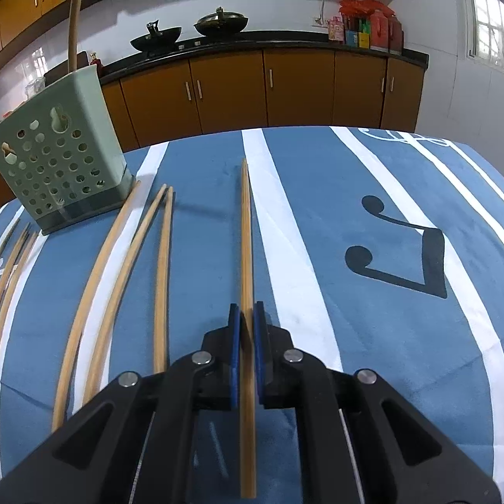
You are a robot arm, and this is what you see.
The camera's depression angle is 50 deg.
